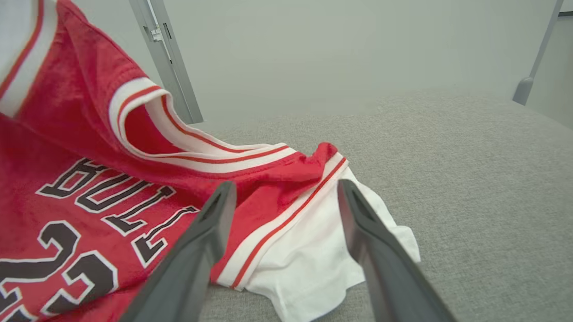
Tell me the distance from the viewpoint to point [67, 41]. In inches, please. Return JSON. -> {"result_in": 6.0}
what depth is point [330, 223] at
In inches, please. Return JSON. -> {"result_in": 7.4}
Give the depth of point [538, 18] relative to the camera. In inches, please. Return JSON. -> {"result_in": 25.8}
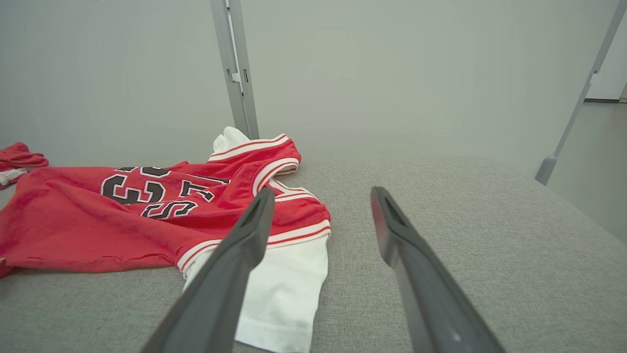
Tell me the distance from the viewpoint to point [123, 61]. In inches, please. Return JSON. -> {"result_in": 27.5}
what depth is point [557, 162] at
In inches, please. Return JSON. -> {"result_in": 30.1}
Give the depth of point [64, 267] relative to the camera. In inches, please. Return JSON. -> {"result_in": 9.4}
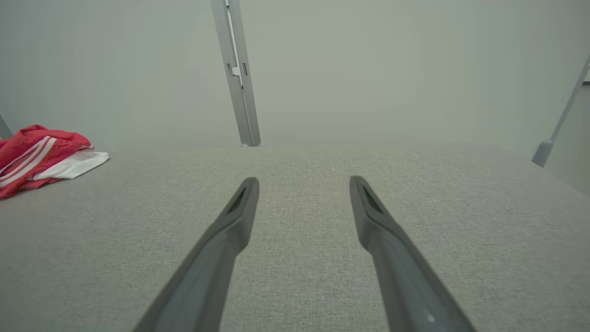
Tell me the distance from the viewpoint to point [75, 245]. In inches, please. Return JSON. -> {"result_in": 10.3}
what depth is point [324, 105] at
In inches, please. Return JSON. -> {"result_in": 28.5}
Give the depth of point [227, 225] relative to the camera. In inches, please. Return JSON. -> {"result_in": 3.2}
